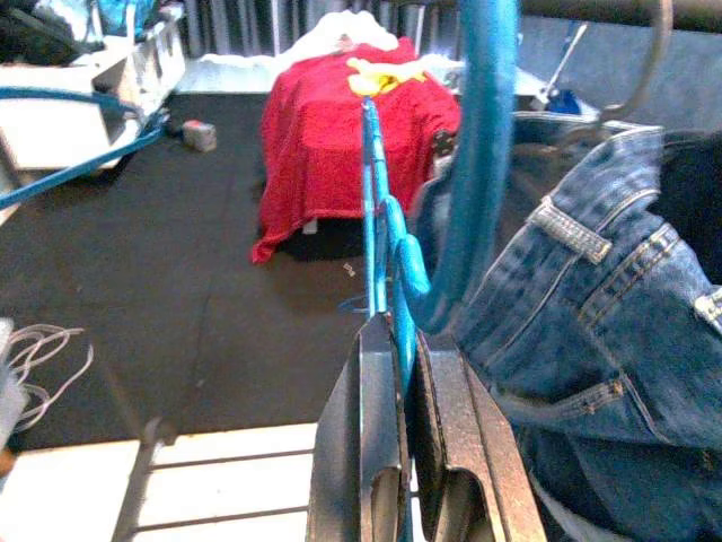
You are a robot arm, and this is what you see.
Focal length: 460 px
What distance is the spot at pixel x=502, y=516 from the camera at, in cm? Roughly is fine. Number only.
6
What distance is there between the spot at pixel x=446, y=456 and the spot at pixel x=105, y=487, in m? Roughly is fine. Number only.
1.09
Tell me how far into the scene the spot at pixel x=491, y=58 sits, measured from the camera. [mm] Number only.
54
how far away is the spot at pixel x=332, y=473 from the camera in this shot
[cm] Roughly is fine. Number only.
7
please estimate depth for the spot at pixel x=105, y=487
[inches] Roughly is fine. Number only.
36
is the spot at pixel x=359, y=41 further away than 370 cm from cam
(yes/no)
no
